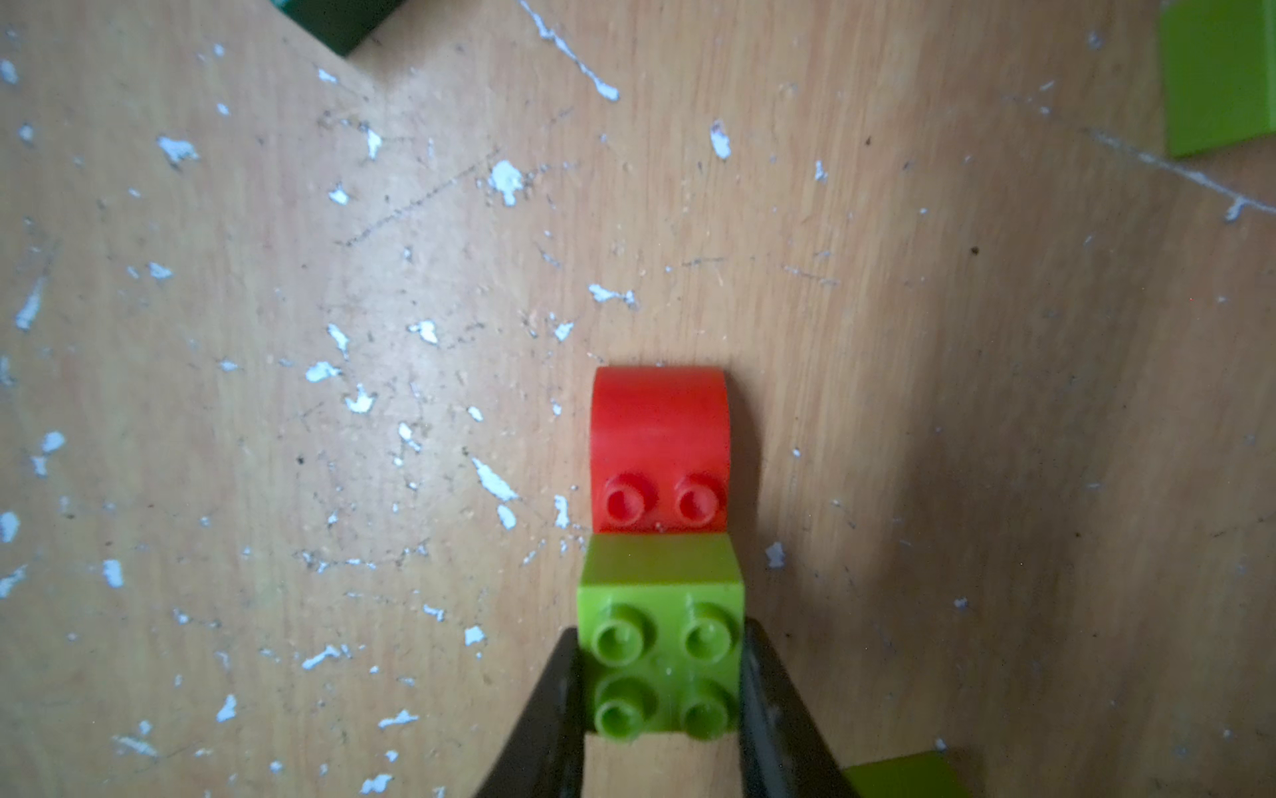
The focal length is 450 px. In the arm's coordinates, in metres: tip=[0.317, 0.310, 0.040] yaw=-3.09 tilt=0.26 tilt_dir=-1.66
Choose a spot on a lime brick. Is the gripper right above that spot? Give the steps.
Lime brick: pixel (659, 623)
Spot straight below the gripper: (649, 649)
Error right in the picture ~ 0.002 m
Error up in the picture ~ 0.014 m
Picture right, in the arm's axes = (cos(yaw), sin(yaw)) = (cos(-3.09), sin(-3.09)) = (-0.999, -0.052)
Picture up, in the arm's axes = (-sin(yaw), cos(yaw)) = (0.052, -0.999)
Move = error right * picture right + error up * picture up = 0.002 * (-0.999, -0.052) + 0.014 * (0.052, -0.999) = (-0.001, -0.014) m
Goal = tip + move = (0.317, 0.310) + (-0.001, -0.014) = (0.316, 0.296) m
Distance to move = sqrt((-0.001)**2 + (-0.014)**2) = 0.014 m
Lined up (within 0.02 m)? 0.014 < 0.02, so yes
